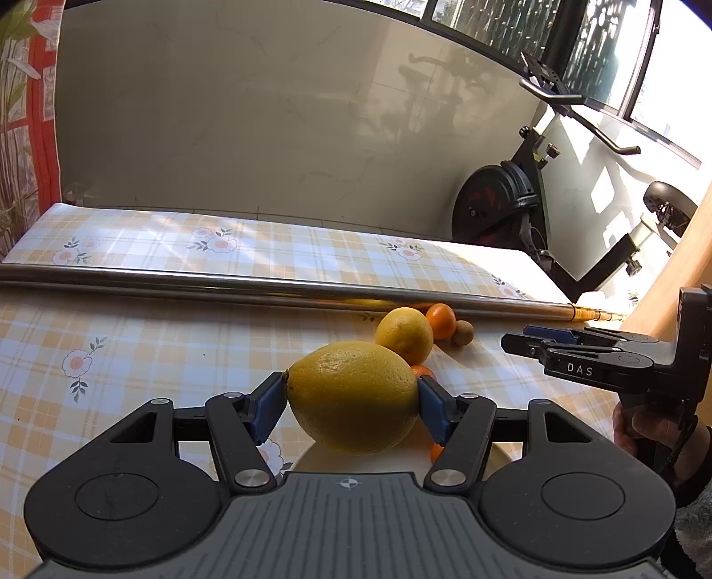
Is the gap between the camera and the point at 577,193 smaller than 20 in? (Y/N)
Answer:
N
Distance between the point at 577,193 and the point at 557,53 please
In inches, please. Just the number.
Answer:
36.9
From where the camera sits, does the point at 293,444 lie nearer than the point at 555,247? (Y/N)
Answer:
Y
